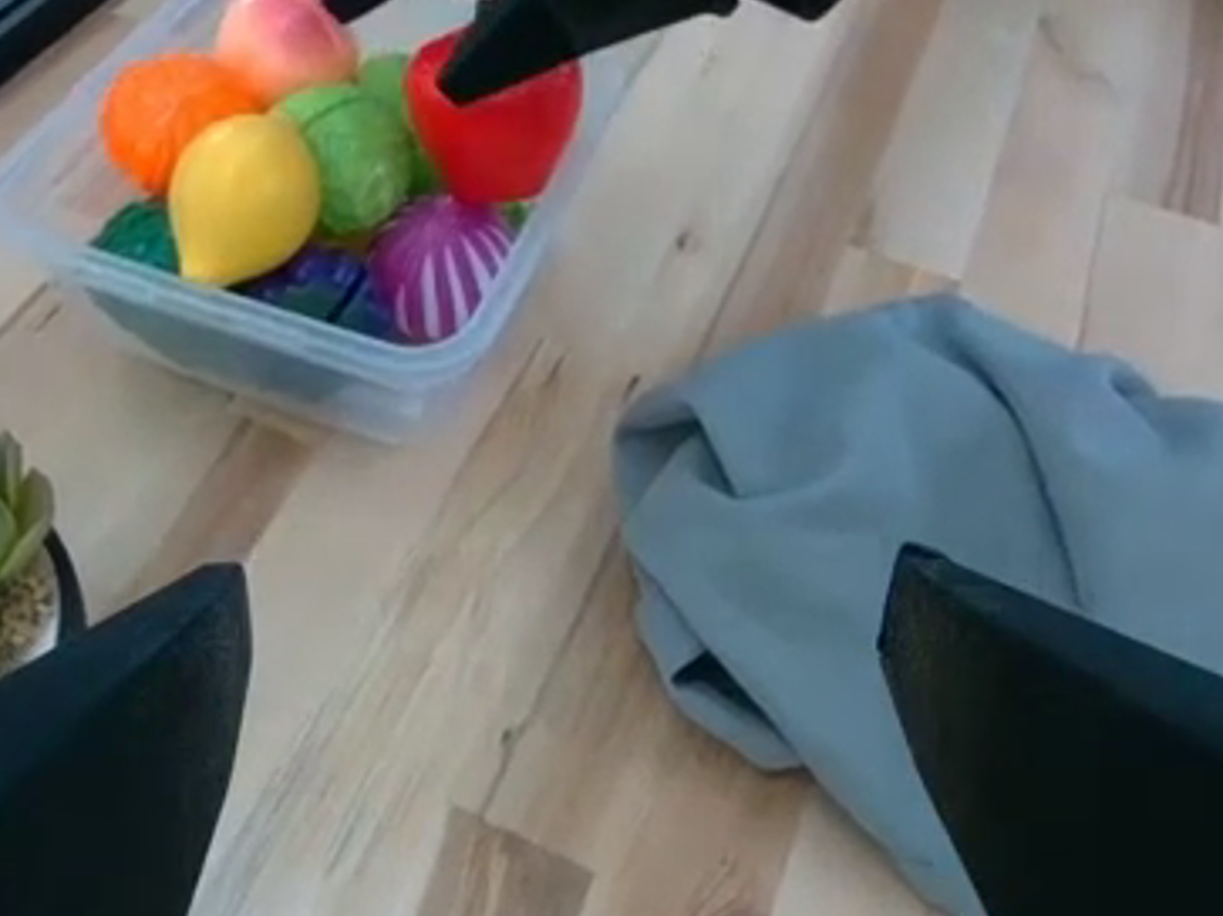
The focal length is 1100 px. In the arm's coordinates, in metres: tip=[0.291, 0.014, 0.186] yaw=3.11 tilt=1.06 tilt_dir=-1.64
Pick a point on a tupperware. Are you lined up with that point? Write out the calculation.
Tupperware: at (254, 351)
Going straight down, the gripper lands: below the picture
Offset right in the picture ≈ -0.061 m
Offset up in the picture ≈ 0.161 m
Picture right, in the arm's axes = (cos(yaw), sin(yaw)) = (cos(3.11), sin(3.11)) = (-1.000, 0.032)
Picture up, in the arm's axes = (-sin(yaw), cos(yaw)) = (-0.032, -1.000)
Move = offset right * picture right + offset up * picture up = -0.061 * (-1.000, 0.032) + 0.161 * (-0.032, -1.000) = (0.056, -0.163) m
Goal = tip + move = (0.291, 0.014) + (0.056, -0.163) = (0.347, -0.149) m
Distance to move = sqrt(0.056^2 + (-0.163)^2) = 0.172 m
Lined up (within 0.02 m)? 0.172 >= 0.02, so no
